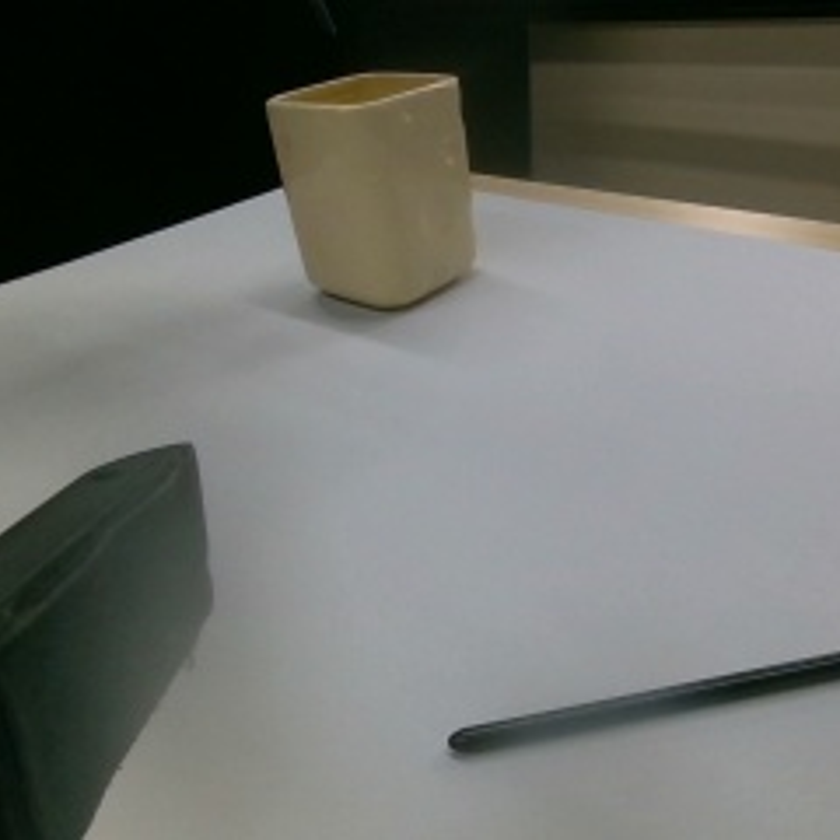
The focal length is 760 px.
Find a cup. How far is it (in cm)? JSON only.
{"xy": [365, 131], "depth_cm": 36.4}
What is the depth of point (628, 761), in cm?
18.5
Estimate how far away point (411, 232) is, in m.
0.401
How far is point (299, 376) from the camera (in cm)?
37.0
